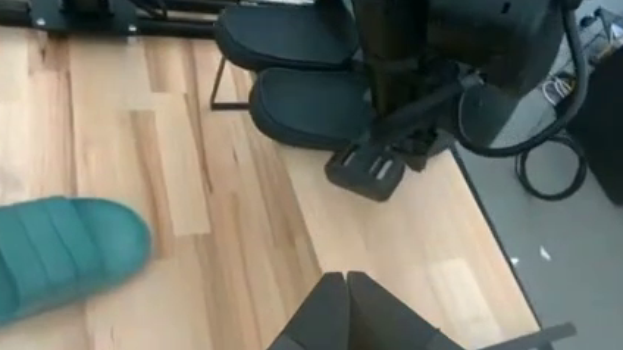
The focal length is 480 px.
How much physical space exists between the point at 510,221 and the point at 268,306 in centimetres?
163.2

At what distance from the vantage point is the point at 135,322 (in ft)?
1.490

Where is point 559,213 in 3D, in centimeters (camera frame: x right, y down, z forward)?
(105.1, 16.7, 202.6)

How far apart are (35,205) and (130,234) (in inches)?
3.47

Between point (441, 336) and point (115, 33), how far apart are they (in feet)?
2.147

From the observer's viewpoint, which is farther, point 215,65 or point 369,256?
point 215,65

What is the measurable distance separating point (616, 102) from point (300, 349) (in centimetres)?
248.9

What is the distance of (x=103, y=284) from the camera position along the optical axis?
1.452 feet

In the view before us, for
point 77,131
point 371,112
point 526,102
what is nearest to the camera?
point 371,112

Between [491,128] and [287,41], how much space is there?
0.213 metres

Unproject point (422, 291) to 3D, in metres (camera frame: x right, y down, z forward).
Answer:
(0.135, 0.142, 0.574)

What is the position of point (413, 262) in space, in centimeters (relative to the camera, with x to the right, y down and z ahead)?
(12.7, 11.0, 59.2)

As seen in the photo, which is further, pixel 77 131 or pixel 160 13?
pixel 160 13

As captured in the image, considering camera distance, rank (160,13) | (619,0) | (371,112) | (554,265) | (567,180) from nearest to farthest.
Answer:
1. (371,112)
2. (160,13)
3. (554,265)
4. (567,180)
5. (619,0)

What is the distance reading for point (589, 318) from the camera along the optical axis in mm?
1774

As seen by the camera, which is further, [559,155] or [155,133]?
[559,155]

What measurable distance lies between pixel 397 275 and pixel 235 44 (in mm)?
326

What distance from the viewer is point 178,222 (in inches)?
20.78

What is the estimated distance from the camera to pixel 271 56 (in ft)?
1.465

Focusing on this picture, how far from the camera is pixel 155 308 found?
0.468m

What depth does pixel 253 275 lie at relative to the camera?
1.716 ft

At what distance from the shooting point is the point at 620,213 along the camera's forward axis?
2.169 meters

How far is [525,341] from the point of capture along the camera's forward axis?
1.916ft
